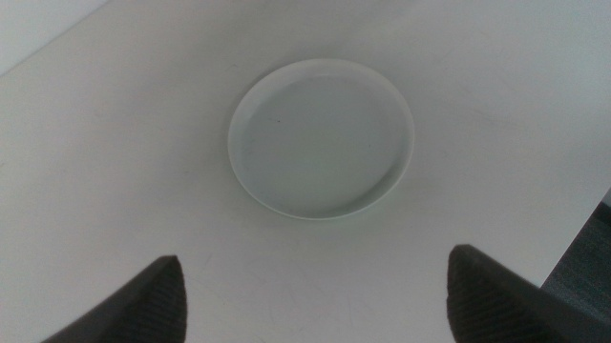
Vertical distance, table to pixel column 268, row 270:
0.00 m.
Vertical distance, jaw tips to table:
0.27 m.
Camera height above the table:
0.39 m.
